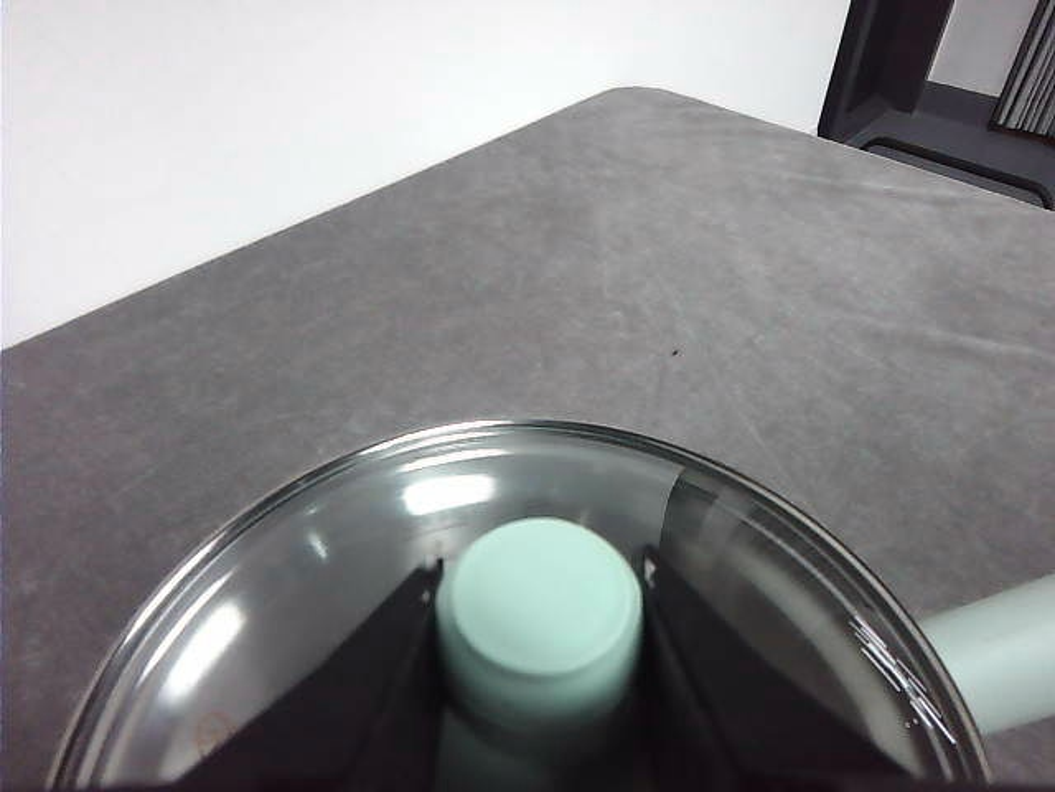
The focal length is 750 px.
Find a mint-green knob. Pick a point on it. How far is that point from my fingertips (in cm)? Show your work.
Where the fingertips would meet: pixel (546, 576), depth ≈ 12.3 cm
Mint-green knob: pixel (539, 601), depth ≈ 10.4 cm
Forward = object depth − fingertip depth = 10.4 − 12.3 = -1.9 cm
Right of the fingertips ≈ -0.1 cm
Down from the fingertips ≈ -0.1 cm
Distance = √(forward² + right² + down²) = √((-1.9)² + (-0.1)² + (-0.1)²) = 1.9 cm
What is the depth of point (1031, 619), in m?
0.186
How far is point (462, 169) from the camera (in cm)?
63.4
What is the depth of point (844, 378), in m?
0.441
